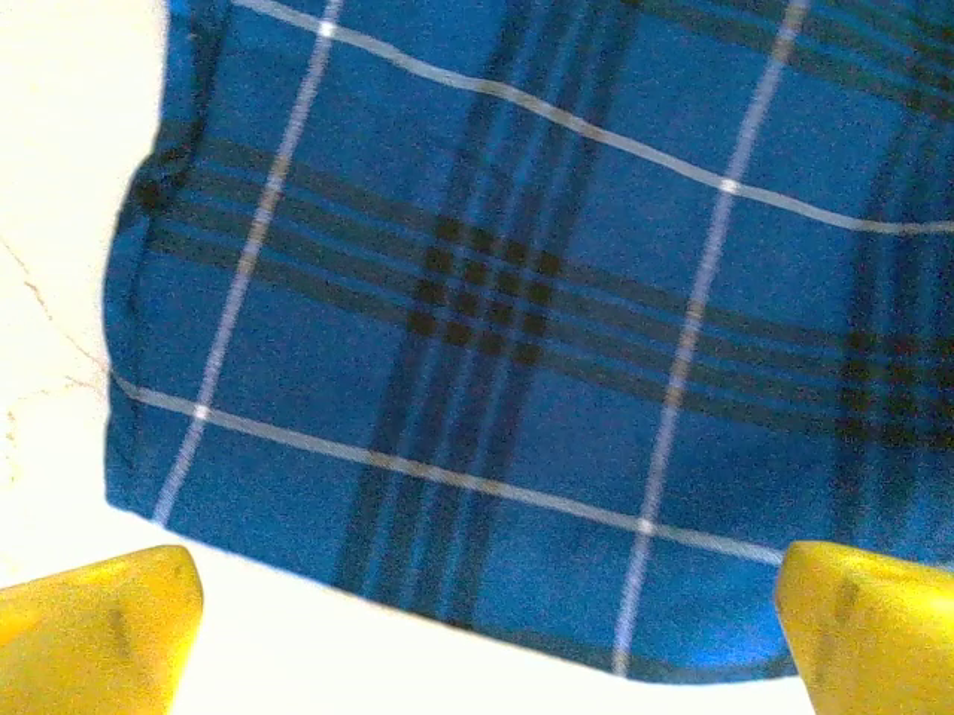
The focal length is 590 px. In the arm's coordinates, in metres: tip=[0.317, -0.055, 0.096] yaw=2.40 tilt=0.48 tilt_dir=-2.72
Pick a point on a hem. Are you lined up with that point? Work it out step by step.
Hem: pixel (465, 621)
Spot straight below the gripper: (433, 476)
Error right in the picture ~ 0.009 m
Error up in the picture ~ -0.043 m
Picture right, in the arm's axes = (cos(yaw), sin(yaw)) = (cos(2.40), sin(2.40)) = (-0.737, 0.675)
Picture up, in the arm's axes = (-sin(yaw), cos(yaw)) = (-0.675, -0.737)
Move = error right * picture right + error up * picture up = 0.009 * (-0.737, 0.675) + (-0.043) * (-0.675, -0.737) = (0.022, 0.038) m
Target = tip + move = (0.317, -0.055) + (0.022, 0.038) = (0.339, -0.017) m
Length of the move = sqrt(0.022**2 + 0.038**2) = 0.044 m
Lined up (within 0.02 m)? 0.044 >= 0.02, so no
